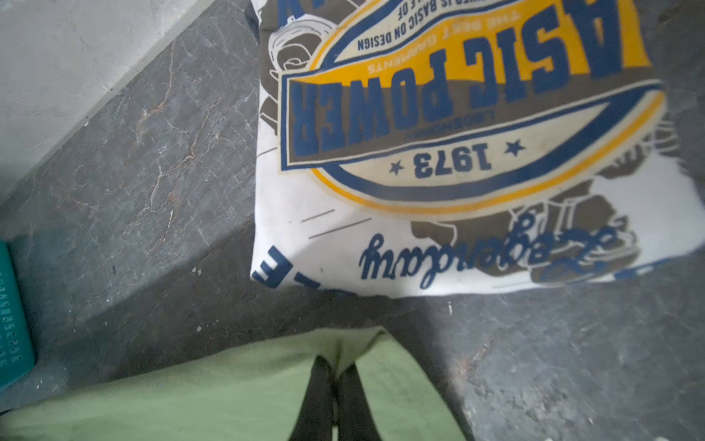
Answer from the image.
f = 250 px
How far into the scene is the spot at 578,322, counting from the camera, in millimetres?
137 millimetres
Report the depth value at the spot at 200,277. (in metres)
0.235 metres
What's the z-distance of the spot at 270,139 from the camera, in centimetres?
14.4 centimetres
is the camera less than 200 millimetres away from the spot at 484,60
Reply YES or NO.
YES
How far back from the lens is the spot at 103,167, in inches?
11.2 inches
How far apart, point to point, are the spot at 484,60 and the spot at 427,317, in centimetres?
14.0 centimetres
